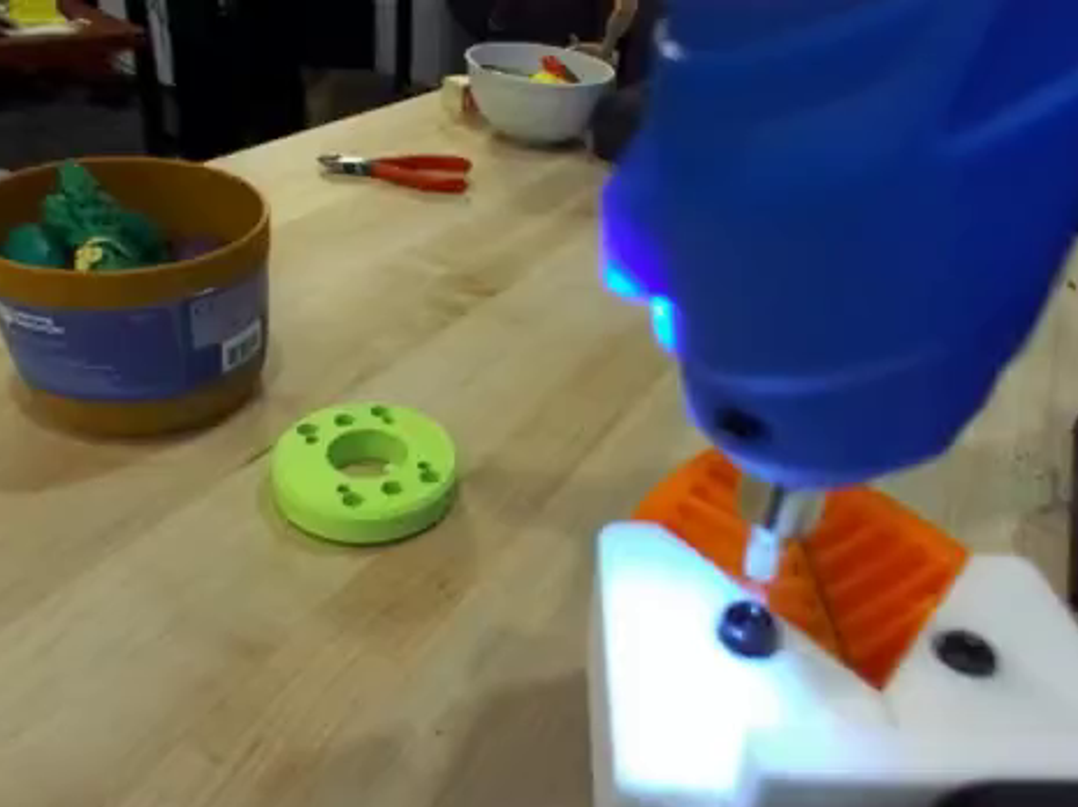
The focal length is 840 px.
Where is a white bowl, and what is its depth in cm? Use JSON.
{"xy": [536, 112], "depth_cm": 82.0}
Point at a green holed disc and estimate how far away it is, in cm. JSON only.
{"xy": [362, 455], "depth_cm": 42.4}
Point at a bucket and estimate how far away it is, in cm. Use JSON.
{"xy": [135, 344], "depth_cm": 38.5}
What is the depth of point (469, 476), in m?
0.43
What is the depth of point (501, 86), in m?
0.81
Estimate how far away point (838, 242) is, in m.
0.07
